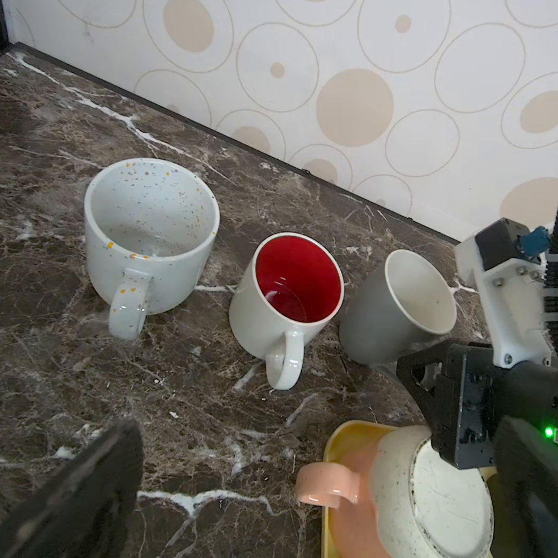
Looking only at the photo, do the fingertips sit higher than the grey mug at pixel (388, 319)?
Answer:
no
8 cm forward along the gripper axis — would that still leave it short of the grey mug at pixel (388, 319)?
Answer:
yes
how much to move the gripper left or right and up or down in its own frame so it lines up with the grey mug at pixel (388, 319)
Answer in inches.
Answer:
right by 2.5, down by 4.3
